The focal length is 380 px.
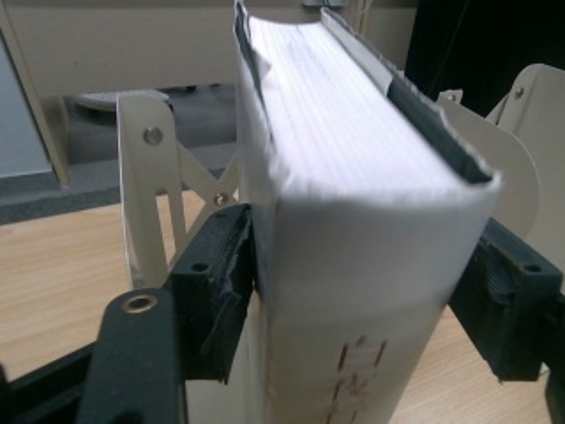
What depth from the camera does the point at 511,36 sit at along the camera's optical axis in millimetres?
1231

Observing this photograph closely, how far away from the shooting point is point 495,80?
4.430 ft

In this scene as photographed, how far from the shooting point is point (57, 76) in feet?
4.079

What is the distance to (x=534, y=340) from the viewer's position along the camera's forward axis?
0.223ft

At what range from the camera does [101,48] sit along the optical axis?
1.233 meters

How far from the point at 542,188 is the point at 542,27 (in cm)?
117.2

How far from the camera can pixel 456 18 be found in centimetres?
123.5

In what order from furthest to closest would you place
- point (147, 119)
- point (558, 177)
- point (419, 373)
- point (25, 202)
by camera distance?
point (25, 202) > point (558, 177) > point (419, 373) > point (147, 119)

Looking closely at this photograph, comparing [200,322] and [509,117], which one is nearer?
[200,322]

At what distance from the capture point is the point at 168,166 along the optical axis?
8.28 inches

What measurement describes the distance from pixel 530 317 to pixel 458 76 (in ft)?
5.053

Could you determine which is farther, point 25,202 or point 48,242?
point 25,202

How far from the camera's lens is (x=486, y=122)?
0.756 ft

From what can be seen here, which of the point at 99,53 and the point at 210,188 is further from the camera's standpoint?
the point at 99,53

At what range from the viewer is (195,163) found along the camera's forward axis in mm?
218

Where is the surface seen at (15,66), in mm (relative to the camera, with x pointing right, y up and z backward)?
(-797, 436, -1188)

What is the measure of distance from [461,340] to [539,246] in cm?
11.4

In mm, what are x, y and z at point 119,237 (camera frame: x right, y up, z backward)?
(-148, -23, -357)

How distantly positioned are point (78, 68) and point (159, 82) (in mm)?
245

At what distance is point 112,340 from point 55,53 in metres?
1.411

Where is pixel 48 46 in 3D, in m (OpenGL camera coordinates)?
(-0.698, 0.495, -1.184)

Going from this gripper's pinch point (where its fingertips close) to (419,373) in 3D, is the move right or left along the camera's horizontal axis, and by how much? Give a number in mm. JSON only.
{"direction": "right", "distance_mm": 79}

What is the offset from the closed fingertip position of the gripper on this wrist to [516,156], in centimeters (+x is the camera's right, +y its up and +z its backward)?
(12.3, 4.1, -10.6)

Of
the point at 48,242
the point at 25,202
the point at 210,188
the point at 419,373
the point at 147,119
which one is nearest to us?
the point at 147,119

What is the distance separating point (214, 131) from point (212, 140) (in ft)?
0.288

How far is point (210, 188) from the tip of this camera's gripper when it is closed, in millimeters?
131

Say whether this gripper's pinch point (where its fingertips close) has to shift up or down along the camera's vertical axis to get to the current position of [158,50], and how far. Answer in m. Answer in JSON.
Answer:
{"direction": "up", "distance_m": 0.542}
